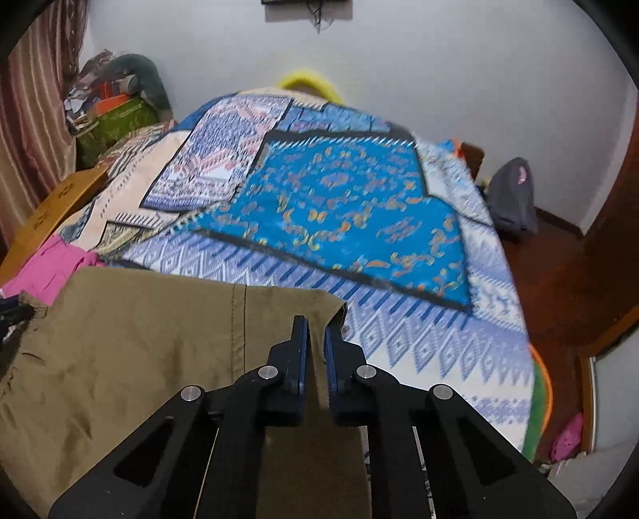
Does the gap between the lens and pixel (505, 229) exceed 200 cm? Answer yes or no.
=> no
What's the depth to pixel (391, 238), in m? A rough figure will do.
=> 0.22 m
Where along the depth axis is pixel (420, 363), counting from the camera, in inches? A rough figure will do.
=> 7 in
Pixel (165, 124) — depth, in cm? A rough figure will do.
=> 77 cm
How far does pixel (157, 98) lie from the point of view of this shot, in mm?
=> 1086 mm
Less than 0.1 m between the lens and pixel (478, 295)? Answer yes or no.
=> no
